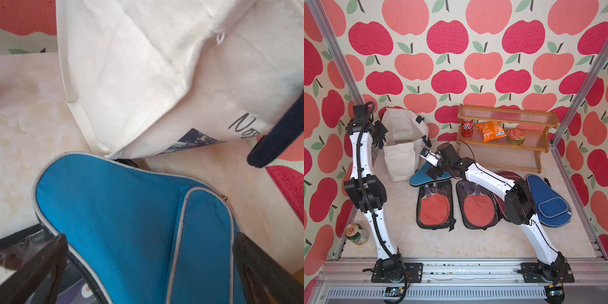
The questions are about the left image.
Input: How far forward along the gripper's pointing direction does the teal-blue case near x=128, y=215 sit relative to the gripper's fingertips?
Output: The teal-blue case near x=128, y=215: 77 millimetres.
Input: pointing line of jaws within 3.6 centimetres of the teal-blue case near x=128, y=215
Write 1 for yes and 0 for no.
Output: 0
